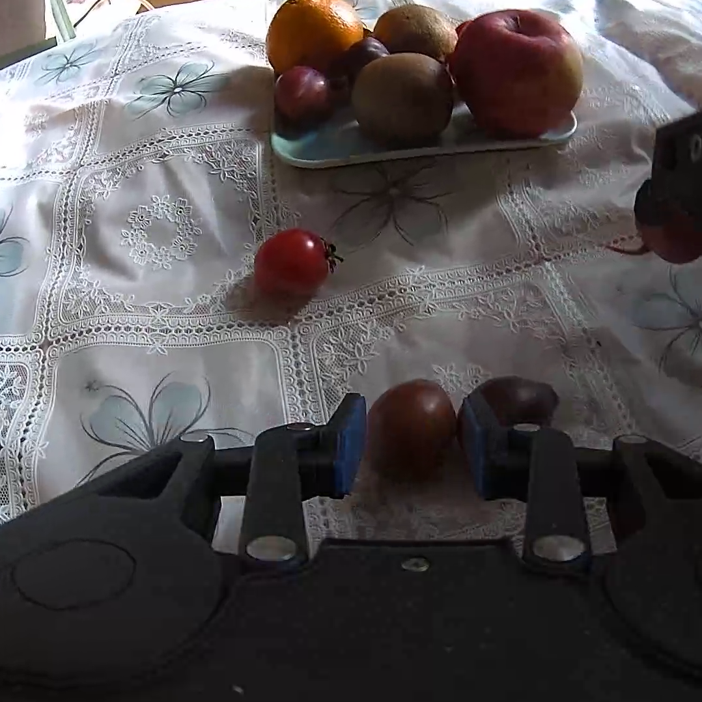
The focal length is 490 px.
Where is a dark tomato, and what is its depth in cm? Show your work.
Pixel: (294, 262)
Endpoints: (267, 294), (315, 234)
Apparent span = √((315 − 267)² + (294 − 234)²) = 77 px
Actual span ≈ 3.7 cm
Depth = focal length × actual span / apparent span = 490 × 3.7 / 77 = 23.5 cm
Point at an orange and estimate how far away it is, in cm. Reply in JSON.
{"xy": [312, 30], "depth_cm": 26.8}
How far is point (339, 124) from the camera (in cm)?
27.5
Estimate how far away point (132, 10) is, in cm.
81.3
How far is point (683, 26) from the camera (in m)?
0.403
